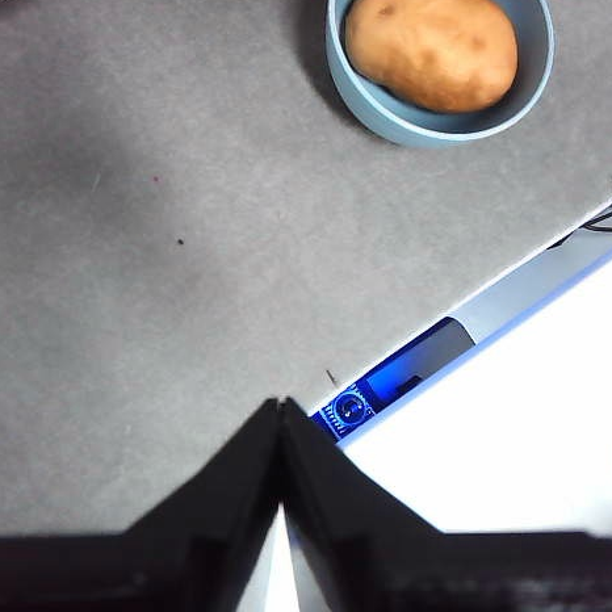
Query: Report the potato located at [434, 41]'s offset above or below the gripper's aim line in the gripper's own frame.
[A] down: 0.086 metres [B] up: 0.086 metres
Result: B
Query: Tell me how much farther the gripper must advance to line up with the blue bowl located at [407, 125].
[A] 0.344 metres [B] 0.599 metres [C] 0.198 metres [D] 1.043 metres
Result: C
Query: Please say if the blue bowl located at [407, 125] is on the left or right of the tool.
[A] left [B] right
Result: B
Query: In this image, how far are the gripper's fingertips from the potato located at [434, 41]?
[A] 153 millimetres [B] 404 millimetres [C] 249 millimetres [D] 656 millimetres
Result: C
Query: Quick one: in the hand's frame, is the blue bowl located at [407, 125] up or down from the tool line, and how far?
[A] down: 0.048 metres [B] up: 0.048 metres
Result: B
